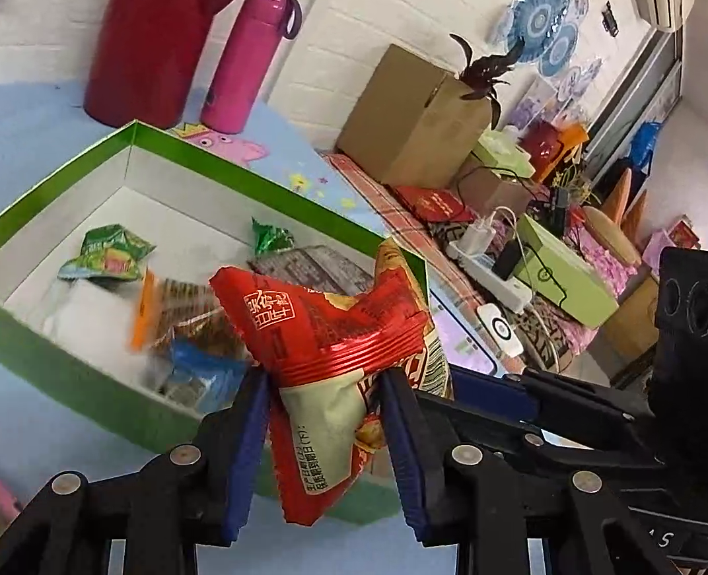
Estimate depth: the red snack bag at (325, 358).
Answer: 0.112 m
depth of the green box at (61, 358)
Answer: 0.147 m
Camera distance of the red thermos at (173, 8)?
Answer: 0.320 m
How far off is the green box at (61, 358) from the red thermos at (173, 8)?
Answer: 0.372 m
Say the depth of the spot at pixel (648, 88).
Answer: 1.801 m
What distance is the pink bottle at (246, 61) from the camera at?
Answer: 0.420 m
